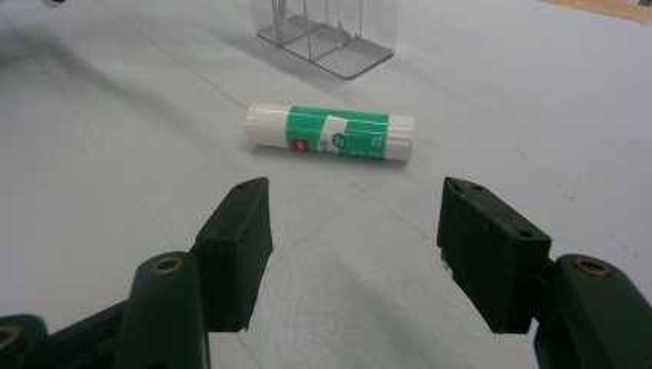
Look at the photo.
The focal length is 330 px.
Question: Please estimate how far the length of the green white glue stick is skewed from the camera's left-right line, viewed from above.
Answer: 12 degrees

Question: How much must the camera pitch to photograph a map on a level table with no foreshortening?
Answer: 41 degrees

